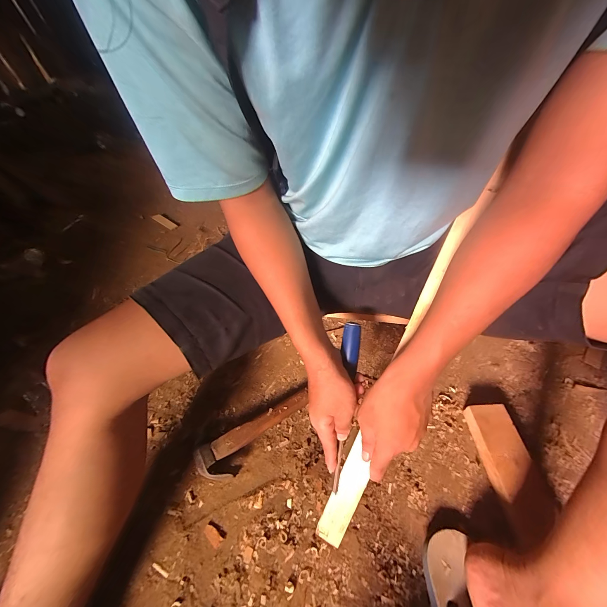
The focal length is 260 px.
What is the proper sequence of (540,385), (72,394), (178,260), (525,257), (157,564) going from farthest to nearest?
1. (178,260)
2. (540,385)
3. (157,564)
4. (72,394)
5. (525,257)

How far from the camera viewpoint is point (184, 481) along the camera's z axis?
40.5 centimetres

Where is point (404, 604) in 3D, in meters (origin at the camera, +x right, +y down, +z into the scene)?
(0.126, 0.378, 0.328)

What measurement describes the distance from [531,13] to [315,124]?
0.451 ft

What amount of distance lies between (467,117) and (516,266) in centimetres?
12.3

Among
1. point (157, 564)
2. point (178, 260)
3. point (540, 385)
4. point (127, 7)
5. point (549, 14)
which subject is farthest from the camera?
point (178, 260)

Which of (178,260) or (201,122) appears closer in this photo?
(201,122)

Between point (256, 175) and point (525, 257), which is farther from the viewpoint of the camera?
point (256, 175)

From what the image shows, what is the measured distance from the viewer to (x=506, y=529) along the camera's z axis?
35.6 centimetres

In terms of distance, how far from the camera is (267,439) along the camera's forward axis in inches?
17.45

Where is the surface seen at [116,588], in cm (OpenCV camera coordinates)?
(-23.5, 35.8, 32.8)

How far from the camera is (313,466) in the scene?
416 millimetres

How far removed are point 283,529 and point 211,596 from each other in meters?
0.110

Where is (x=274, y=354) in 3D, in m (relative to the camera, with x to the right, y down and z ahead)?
(-0.061, 0.108, 0.549)

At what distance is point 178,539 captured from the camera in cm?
36.2

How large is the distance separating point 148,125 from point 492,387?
2.080ft

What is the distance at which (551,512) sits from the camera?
1.186 ft

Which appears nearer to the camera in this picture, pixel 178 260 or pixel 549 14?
pixel 549 14

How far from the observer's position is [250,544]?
0.356 meters

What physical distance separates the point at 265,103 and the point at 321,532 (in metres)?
0.495

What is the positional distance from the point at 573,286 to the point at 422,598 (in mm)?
412

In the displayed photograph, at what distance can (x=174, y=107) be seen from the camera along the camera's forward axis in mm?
212

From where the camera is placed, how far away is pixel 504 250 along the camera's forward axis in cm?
22.1
